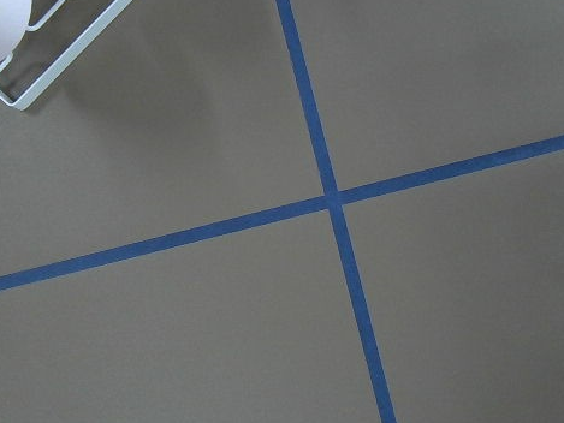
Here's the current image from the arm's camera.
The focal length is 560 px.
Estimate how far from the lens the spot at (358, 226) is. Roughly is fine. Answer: The image puts the spot at (358, 226) at a depth of 394 millimeters.
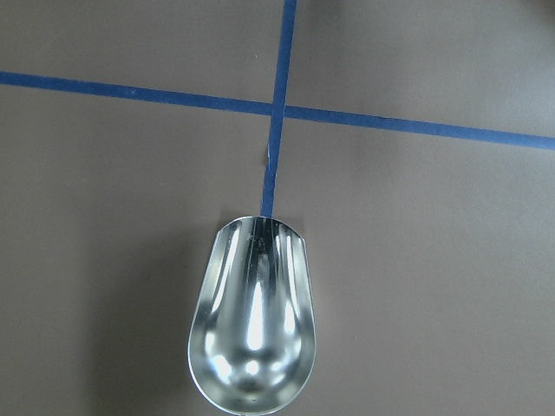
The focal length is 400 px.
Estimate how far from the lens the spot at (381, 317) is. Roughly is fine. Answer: The image puts the spot at (381, 317) at a depth of 351 millimeters.
